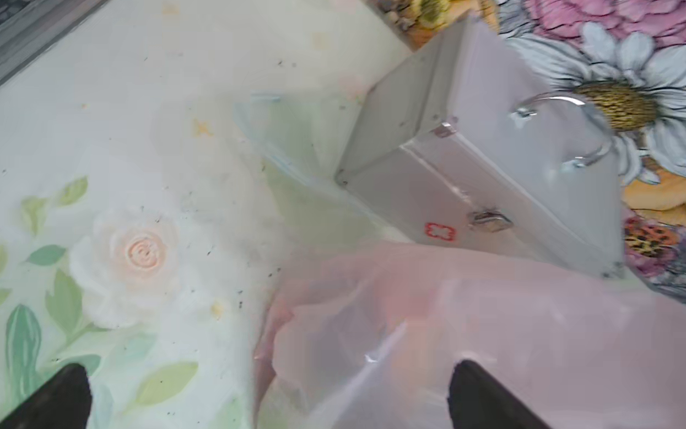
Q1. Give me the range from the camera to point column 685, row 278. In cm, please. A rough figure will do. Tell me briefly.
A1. The distance from the camera to point column 685, row 278 is 84 centimeters.

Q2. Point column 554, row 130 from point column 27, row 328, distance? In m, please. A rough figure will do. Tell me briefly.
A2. The estimated distance from point column 27, row 328 to point column 554, row 130 is 0.51 meters.

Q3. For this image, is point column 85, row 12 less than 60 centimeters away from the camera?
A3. yep

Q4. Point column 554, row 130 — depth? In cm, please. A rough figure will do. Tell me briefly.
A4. From the lens, point column 554, row 130 is about 42 centimeters away.

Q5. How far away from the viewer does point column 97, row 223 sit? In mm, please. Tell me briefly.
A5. In camera coordinates, point column 97, row 223 has a depth of 288 millimeters.

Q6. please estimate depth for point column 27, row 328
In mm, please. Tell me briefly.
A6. The range from the camera to point column 27, row 328 is 249 millimeters.

